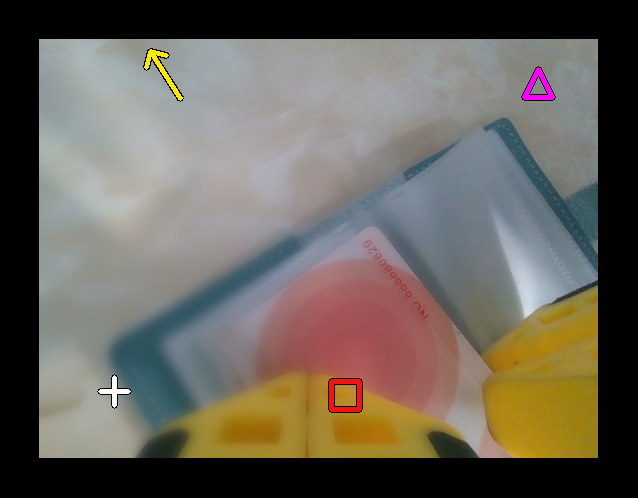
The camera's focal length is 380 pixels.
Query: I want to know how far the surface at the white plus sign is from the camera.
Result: roughly 9.0 cm
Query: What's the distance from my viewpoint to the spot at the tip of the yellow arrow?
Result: roughly 11.1 cm
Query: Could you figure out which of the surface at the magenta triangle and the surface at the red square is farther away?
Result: the surface at the magenta triangle
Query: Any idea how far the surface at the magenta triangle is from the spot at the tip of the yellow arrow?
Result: roughly 15.9 cm
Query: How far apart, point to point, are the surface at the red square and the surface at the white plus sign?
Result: roughly 5.8 cm
